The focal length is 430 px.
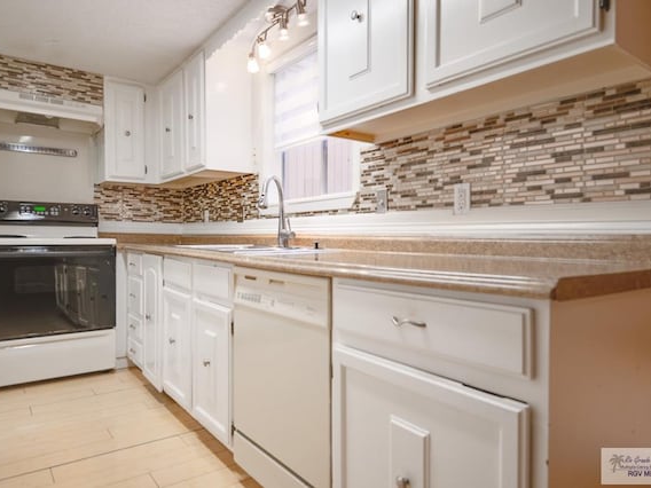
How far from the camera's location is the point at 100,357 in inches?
116

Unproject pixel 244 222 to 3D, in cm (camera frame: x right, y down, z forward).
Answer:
(-56, -15, 300)

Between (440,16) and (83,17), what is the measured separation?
216cm

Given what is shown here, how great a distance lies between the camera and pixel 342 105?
1697mm

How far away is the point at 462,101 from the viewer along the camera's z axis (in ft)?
4.68

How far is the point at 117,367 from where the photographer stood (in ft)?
10.1

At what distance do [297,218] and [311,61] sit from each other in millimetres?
930

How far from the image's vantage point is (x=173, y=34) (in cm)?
267

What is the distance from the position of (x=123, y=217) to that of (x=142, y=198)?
0.23 meters

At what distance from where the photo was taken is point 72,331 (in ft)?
9.36

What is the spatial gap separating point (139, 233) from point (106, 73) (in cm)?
129

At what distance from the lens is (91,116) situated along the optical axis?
3200 mm

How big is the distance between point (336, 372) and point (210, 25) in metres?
2.27

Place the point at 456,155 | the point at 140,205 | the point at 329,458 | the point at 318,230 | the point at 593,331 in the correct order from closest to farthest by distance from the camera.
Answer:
the point at 593,331 < the point at 329,458 < the point at 456,155 < the point at 318,230 < the point at 140,205

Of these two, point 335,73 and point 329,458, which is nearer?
point 329,458

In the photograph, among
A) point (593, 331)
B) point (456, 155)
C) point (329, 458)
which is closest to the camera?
point (593, 331)

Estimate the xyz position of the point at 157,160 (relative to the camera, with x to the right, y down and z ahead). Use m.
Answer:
(-1.36, -0.67, 3.48)

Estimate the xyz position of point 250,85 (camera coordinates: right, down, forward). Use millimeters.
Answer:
(-515, -1088, 2954)

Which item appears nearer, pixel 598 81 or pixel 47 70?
pixel 598 81

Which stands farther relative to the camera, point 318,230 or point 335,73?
point 318,230

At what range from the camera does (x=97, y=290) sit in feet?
9.68

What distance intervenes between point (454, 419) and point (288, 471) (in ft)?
2.37

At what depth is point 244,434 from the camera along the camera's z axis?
1.60 meters
